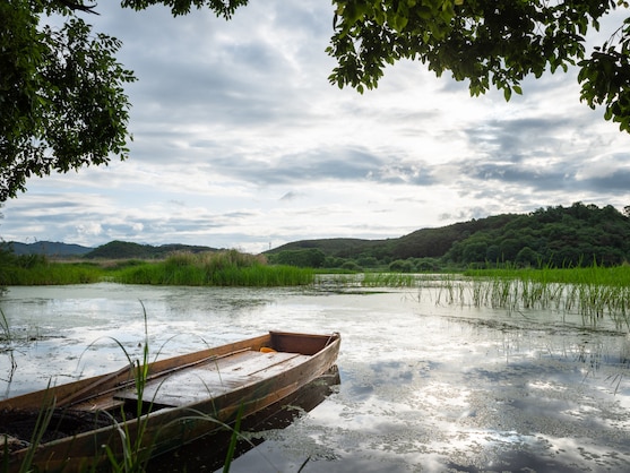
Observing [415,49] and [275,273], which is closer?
[415,49]

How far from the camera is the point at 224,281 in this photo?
14.5 metres

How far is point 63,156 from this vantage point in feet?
24.3

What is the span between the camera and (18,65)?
518 centimetres

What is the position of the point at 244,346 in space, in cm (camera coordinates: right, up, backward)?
(-72, -113, -508)

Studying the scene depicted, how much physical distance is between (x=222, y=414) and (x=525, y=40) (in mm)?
3612

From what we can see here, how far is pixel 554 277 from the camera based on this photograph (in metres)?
9.45

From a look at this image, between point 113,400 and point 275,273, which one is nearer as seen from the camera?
point 113,400

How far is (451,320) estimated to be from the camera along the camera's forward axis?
7782 millimetres

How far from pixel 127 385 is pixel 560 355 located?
4281mm

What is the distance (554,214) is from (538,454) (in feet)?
83.3

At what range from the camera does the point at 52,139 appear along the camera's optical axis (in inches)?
291

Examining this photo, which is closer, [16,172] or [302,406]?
[302,406]

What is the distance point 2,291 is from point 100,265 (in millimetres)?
13782

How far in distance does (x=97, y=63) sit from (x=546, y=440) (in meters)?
7.33

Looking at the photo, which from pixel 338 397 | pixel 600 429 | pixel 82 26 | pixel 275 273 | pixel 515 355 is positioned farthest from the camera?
pixel 275 273

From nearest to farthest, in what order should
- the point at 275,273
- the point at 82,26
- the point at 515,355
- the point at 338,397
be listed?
the point at 338,397 < the point at 515,355 < the point at 82,26 < the point at 275,273

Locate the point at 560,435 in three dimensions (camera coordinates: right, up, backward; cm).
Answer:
(151, -122, -303)

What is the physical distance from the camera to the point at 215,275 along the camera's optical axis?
14666 millimetres

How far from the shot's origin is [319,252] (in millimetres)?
29952

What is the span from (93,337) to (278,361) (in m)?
2.79

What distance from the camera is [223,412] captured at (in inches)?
118

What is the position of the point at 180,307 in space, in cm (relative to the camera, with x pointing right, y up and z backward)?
(-247, -130, -908)
